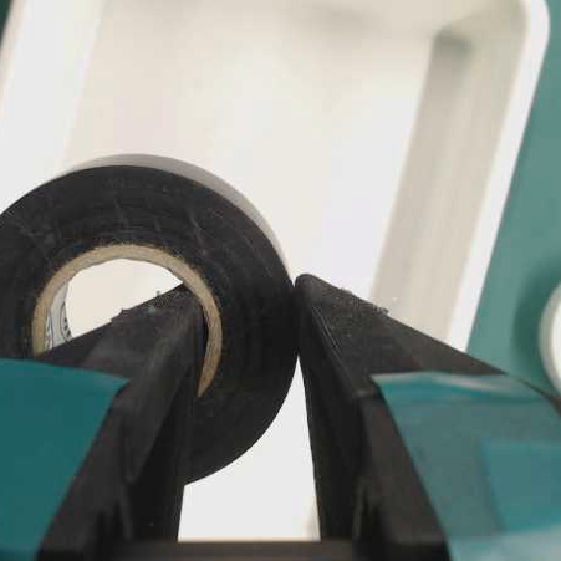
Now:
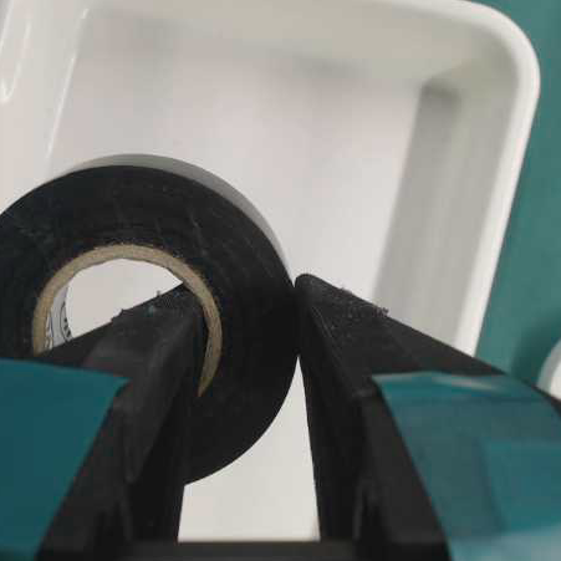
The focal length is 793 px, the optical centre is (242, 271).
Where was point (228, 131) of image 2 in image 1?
[246, 77]
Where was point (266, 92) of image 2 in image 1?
[284, 41]
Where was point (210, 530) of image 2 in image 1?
hidden
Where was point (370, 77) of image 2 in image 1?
[383, 27]
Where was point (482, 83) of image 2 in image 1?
[491, 32]
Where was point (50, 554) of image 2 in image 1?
on the gripper
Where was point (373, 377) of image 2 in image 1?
on the gripper
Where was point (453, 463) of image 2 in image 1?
on the gripper
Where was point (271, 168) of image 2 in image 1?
[288, 114]
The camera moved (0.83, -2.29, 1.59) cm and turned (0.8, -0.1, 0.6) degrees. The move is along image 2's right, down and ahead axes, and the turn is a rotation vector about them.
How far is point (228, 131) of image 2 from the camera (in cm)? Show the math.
In image 1: (246, 77)
Lens distortion: small
With the camera's turn undone = (246, 77) rotated by (-0.8, 0.1, -0.6) degrees = (245, 89)
Disparity in y = 89 - 131 = -42 px
Pixels from centre = 89 - 271 = -182 px
Depth = (focal length * move down - pixels from centre * move ahead) / disparity = (793 * (-2.29) - (-182) * 1.59) / (-42) = (-1815.97 - (-289.38)) / (-42) = -1526.59 / (-42) = 36.3 cm
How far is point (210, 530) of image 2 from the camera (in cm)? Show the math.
In image 1: hidden, so can't triangulate
Depth by eye ≈ 35.7 cm
